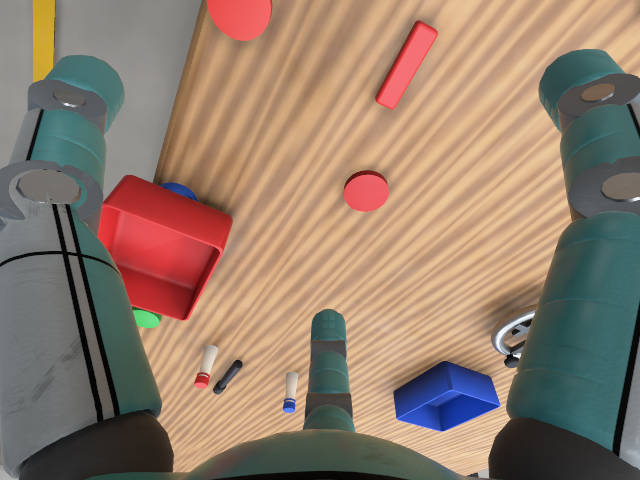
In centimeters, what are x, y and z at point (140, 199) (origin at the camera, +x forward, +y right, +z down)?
(31.8, -16.2, -3.7)

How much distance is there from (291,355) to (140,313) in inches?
9.33

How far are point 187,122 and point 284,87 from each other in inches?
3.65

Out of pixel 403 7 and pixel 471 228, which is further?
pixel 471 228

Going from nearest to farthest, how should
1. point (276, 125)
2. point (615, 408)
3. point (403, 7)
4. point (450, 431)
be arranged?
point (615, 408) → point (403, 7) → point (276, 125) → point (450, 431)

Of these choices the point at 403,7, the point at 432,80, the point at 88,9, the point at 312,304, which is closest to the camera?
the point at 403,7

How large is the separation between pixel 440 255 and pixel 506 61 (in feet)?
0.688

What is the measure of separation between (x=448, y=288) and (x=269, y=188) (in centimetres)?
26.2

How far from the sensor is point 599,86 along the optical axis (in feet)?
0.276

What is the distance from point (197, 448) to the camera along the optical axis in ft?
2.971

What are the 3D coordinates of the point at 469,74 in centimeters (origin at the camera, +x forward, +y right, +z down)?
(27.5, 11.7, -13.0)

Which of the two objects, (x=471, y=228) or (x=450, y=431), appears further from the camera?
(x=450, y=431)

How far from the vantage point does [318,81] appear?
0.926ft

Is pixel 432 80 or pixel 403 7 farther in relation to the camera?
pixel 432 80

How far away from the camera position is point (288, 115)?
0.302m

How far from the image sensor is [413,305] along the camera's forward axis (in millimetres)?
476

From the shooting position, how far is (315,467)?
2.8 centimetres

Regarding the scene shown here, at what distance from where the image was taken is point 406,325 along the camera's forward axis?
508 mm

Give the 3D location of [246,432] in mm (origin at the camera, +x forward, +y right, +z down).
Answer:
(818, -171, 448)

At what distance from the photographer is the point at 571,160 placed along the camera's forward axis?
3.08 inches

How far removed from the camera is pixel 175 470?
1.048 meters

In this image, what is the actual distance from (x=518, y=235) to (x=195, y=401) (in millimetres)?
658

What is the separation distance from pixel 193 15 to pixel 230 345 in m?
0.848
